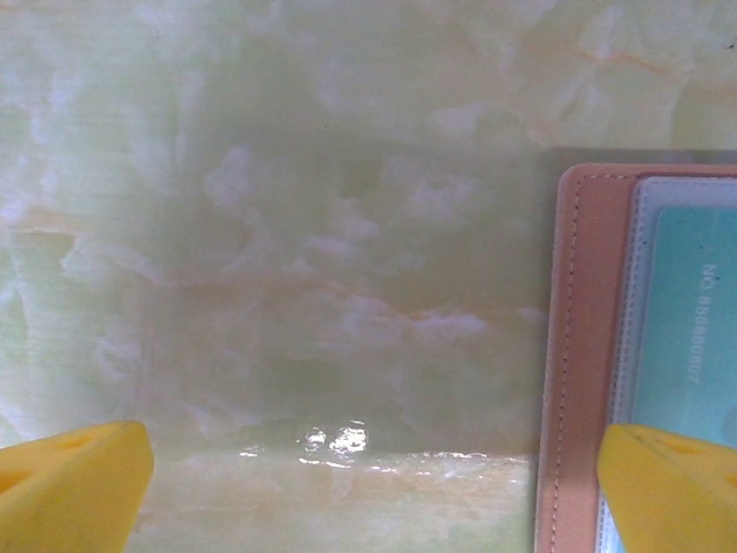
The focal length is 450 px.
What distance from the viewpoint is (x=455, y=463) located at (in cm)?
11.5

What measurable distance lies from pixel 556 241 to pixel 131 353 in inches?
4.27

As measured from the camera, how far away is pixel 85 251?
0.362ft

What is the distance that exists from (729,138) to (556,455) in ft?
0.28

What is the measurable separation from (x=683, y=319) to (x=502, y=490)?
0.06m

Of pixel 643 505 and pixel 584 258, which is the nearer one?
pixel 643 505

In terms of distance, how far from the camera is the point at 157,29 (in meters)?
0.10

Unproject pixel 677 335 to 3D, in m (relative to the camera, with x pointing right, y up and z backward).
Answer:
(0.070, -0.014, -0.102)

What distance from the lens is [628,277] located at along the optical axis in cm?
10.2

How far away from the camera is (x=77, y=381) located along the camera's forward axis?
0.11 m

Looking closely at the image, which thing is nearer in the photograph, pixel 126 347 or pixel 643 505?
pixel 643 505

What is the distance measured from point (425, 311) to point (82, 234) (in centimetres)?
8.6

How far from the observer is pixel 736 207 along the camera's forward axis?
98mm

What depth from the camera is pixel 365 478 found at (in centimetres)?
11.6

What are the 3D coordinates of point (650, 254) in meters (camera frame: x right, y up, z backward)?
(0.063, 0.005, -0.100)

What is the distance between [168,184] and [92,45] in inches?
1.42

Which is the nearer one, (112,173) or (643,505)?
(643,505)

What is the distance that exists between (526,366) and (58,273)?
119 mm

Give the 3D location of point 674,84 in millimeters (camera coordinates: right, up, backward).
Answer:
(71, 45, -104)

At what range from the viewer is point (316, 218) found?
0.11 meters

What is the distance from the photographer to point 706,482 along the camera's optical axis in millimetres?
65
